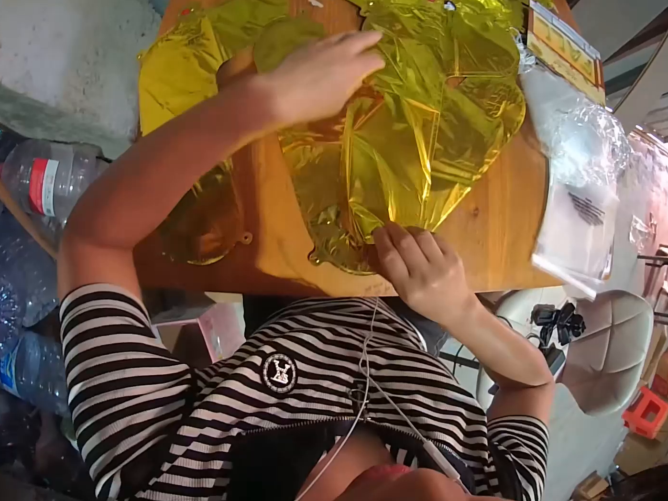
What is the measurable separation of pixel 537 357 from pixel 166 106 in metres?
0.616

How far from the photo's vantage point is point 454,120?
0.347 metres

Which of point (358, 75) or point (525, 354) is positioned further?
point (525, 354)

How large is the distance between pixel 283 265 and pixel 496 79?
406 millimetres

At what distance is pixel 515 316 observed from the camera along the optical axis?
2.282 feet

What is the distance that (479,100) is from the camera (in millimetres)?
342

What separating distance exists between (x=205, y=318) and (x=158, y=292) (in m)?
0.511

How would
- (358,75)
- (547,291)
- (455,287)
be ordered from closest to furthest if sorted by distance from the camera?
(358,75), (455,287), (547,291)

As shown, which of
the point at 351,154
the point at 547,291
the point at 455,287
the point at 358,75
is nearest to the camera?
the point at 358,75

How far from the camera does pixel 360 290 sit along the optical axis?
361 mm

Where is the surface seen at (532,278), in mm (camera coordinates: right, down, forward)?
(304, 46, 374)

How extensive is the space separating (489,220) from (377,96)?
0.225 m

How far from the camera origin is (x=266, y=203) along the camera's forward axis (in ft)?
1.150

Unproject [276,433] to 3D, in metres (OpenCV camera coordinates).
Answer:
(-0.042, 0.135, 0.183)

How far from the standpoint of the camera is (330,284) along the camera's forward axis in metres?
0.357

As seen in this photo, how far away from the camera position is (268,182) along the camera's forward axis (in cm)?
34.6

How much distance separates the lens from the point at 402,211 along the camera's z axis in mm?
342

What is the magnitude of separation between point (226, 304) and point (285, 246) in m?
0.779

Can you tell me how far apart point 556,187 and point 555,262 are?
117 mm

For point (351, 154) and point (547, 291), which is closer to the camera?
point (351, 154)

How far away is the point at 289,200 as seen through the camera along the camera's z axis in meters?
0.348

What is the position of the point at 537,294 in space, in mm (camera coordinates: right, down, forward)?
(565, 129, 671)
